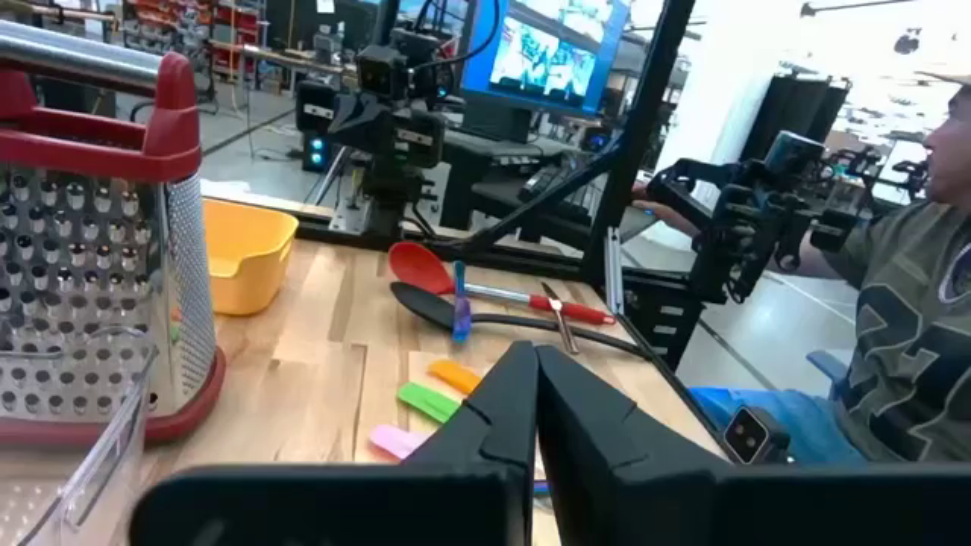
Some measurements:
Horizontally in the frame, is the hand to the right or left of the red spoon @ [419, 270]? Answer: right
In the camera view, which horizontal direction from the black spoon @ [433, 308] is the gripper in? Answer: right
